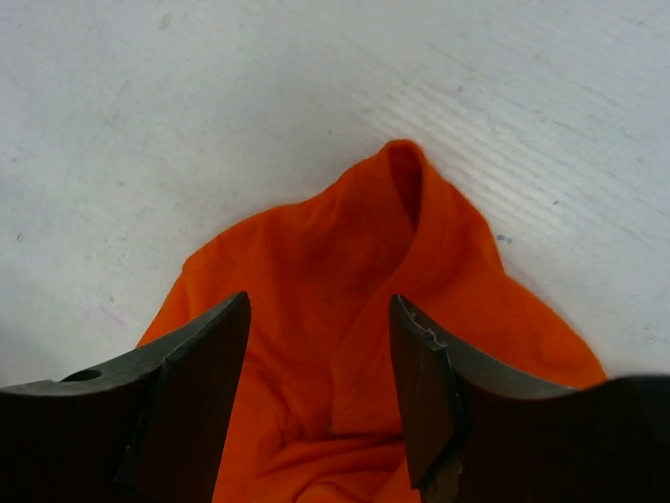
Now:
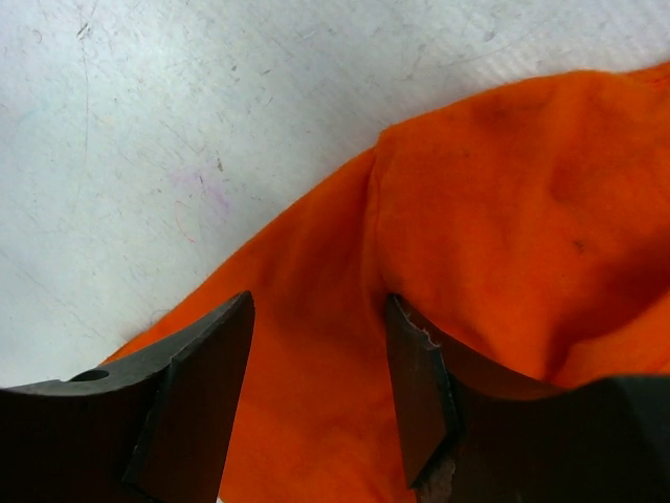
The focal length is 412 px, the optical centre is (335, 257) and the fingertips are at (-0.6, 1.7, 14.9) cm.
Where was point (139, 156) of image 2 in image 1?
[64, 303]
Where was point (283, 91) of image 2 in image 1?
[136, 247]
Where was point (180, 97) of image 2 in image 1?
[80, 263]
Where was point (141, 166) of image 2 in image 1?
[66, 309]
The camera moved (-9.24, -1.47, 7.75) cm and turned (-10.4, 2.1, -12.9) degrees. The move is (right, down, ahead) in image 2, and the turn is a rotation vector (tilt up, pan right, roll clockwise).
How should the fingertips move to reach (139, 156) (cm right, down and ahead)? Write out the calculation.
Same point in image 1: (64, 303)
Lens distortion: small
With the camera's turn undone = (64, 303) rotated by (10.4, -2.1, 12.9) degrees = (44, 163)
Disparity in x = 44 − 139 = -95 px
Pixels from centre = 44 − 335 = -291 px
Depth = (focal length × move right − pixels from centre × move ahead) ÷ disparity = (412 × (-9.24) − (-291) × 7.75) ÷ (-95) = (-3806.88 − (-2255.25)) ÷ (-95) = -1551.63 ÷ (-95) = 16.3 cm
Right of the camera = (x − centre x) × depth ÷ focal length = (139 − 335) × 16.3 ÷ 412 = -7.8 cm
Down from the camera = (y − centre y) × depth ÷ focal length = (156 − 257) × 16.3 ÷ 412 = -4.0 cm
Offset = (right, down, depth) − fingertips = (-7.8, -4.0, 16.3) − (-0.6, 1.7, 14.9) = (-7.2, -5.7, 1.4) cm
Would the fingertips close on that exact spot? no
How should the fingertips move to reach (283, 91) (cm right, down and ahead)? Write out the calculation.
Same point in image 1: (136, 247)
Lens distortion: small
With the camera's turn undone = (136, 247) rotated by (10.4, -2.1, 12.9) degrees = (127, 122)
Disparity in x = 127 − 283 = -156 px
Pixels from centre = 127 − 335 = -208 px
Depth = (focal length × move right − pixels from centre × move ahead) ÷ disparity = (412 × (-9.24) − (-208) × 7.75) ÷ (-156) = (-3806.88 − (-1612)) ÷ (-156) = -2194.88 ÷ (-156) = 14.1 cm
Right of the camera = (x − centre x) × depth ÷ focal length = (283 − 335) × 14.1 ÷ 412 = -1.8 cm
Down from the camera = (y − centre y) × depth ÷ focal length = (91 − 257) × 14.1 ÷ 412 = -5.7 cm
Offset = (right, down, depth) − fingertips = (-1.8, -5.7, 14.1) − (-0.6, 1.7, 14.9) = (-1.2, -7.4, -0.8) cm
Would the fingertips close on that exact spot? no
